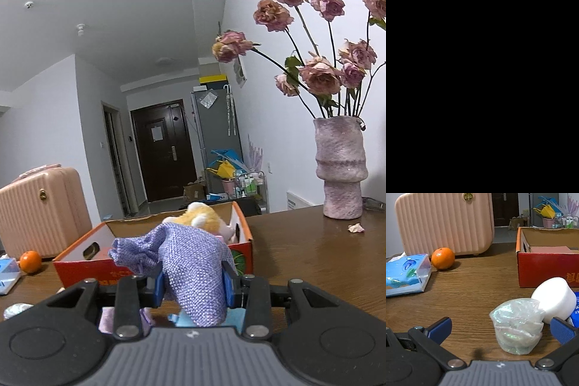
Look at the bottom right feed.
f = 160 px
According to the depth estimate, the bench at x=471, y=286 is 30.7 cm from the camera.
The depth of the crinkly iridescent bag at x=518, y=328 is 14.5 cm.
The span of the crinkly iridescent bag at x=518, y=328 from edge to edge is 5.3 cm.
